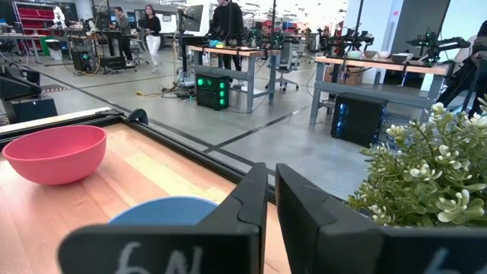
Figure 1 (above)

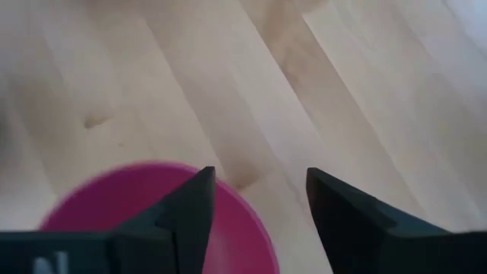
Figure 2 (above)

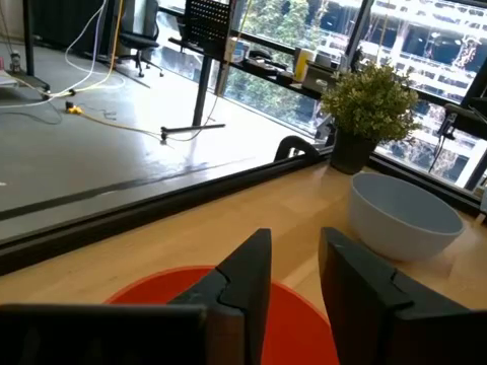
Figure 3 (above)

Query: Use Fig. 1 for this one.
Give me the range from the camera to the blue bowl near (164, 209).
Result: 1.0 feet
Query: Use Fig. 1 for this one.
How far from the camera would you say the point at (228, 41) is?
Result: 10.3 feet
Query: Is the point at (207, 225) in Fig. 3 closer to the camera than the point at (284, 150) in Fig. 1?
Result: yes
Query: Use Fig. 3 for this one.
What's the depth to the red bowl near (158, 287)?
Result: 0.7 feet
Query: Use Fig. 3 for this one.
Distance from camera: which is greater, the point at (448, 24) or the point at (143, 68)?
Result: the point at (143, 68)
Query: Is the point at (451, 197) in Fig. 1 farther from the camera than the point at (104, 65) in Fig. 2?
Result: no
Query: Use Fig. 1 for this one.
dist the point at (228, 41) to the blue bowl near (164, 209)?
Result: 10.2 feet
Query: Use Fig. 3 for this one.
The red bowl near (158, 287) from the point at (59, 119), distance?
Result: 9.8 feet
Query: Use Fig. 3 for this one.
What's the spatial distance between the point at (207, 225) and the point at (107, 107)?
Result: 10.6 feet
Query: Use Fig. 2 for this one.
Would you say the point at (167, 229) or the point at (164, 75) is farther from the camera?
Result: the point at (164, 75)
